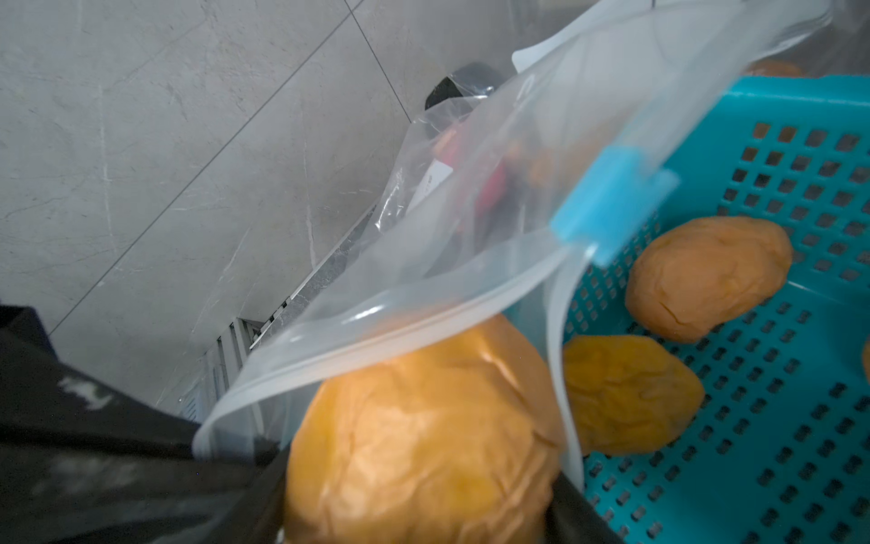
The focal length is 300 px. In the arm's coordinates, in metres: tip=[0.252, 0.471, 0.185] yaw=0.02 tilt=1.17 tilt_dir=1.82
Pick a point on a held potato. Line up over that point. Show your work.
Held potato: at (424, 447)
Going straight down, the gripper lands at: (421, 446)
Offset right in the picture ~ 0.019 m
Offset up in the picture ~ -0.006 m
Picture right, in the arm's axes = (cos(yaw), sin(yaw)) = (cos(0.02), sin(0.02)) = (1.000, 0.020)
Picture up, in the arm's axes = (-sin(yaw), cos(yaw)) = (-0.020, 1.000)
Move = offset right * picture right + offset up * picture up = 0.019 * (1.000, 0.020) + (-0.006) * (-0.020, 1.000) = (0.019, -0.006) m
New position = tip + move = (0.252, 0.471) + (0.019, -0.006) = (0.271, 0.465) m
Distance to move = sqrt(0.019**2 + (-0.006)**2) = 0.01992 m
Lined up before moving (within 0.02 m)? 0.01992 < 0.02, so yes
